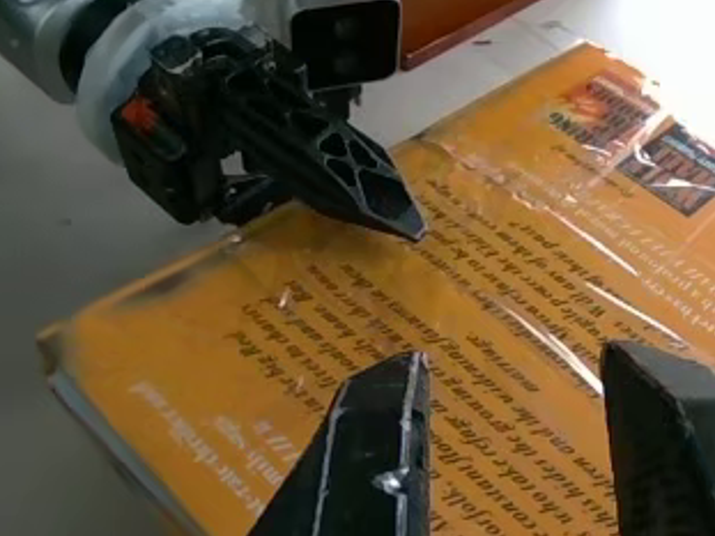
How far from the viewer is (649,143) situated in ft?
0.969

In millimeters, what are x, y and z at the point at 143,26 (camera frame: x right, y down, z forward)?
(-62, -71, 271)

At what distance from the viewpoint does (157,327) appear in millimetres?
239

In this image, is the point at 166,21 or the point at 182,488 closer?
the point at 182,488

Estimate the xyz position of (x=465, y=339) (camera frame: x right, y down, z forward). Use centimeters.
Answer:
(2.9, 1.9, 24.0)

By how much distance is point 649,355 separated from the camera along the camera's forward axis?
90 millimetres

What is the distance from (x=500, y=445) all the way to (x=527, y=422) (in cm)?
1.0

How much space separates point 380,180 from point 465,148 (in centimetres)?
4.6

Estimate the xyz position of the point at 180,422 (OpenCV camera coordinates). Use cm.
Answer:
(-4.2, 3.7, 22.0)

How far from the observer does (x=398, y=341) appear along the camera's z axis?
23.9 centimetres

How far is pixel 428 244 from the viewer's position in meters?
0.263

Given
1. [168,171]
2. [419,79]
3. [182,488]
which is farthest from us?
[419,79]

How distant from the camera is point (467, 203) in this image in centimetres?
27.5

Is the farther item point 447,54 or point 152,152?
point 447,54

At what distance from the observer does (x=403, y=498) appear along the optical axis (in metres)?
0.069

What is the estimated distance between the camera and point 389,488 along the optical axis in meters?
0.070

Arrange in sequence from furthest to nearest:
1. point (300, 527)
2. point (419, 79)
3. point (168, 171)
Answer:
point (419, 79), point (168, 171), point (300, 527)

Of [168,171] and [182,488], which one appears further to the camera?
[168,171]

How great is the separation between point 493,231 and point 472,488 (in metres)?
0.087

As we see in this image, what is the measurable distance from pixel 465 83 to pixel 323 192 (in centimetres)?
19.3

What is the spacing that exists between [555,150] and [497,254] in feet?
0.170

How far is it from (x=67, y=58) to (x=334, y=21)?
8.4cm

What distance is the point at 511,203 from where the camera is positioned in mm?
276
